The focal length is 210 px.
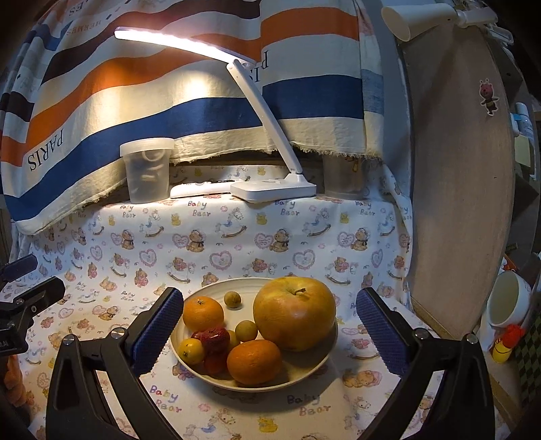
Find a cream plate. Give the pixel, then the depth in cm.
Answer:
[216,373], 15.7 cm

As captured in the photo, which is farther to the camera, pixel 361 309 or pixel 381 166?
pixel 381 166

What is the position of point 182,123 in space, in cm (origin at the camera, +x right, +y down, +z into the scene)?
(-15.7, -18.6, 31.1)

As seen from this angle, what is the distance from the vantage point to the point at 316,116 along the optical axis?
256 mm

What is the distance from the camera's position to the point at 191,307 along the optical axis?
0.705 ft

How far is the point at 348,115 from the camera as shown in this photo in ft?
0.777

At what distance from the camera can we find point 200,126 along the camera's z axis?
311mm

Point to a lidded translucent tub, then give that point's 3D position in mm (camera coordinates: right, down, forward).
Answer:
(146, 172), at (-204, -92, 290)

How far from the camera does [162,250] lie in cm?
30.8

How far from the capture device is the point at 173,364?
0.171 meters

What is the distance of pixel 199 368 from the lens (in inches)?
6.14

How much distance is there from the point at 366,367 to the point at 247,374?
0.137m

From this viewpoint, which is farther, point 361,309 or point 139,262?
point 139,262

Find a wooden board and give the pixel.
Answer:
[463,190]

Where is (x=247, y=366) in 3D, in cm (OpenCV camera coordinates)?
(-1.9, 11.3, 14.3)

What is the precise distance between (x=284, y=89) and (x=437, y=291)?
0.387m

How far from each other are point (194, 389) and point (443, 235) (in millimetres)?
373

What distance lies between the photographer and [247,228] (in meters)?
0.309

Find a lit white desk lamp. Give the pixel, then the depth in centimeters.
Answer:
(273, 190), 29.2 centimeters

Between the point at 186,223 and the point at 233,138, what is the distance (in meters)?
0.187

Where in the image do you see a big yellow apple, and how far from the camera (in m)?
(293, 313), 0.170 m

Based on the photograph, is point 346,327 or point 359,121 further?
point 346,327

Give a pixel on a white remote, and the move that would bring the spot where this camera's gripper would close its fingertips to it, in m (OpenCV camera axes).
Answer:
[199,190], offset (-0.124, -0.102, 0.211)
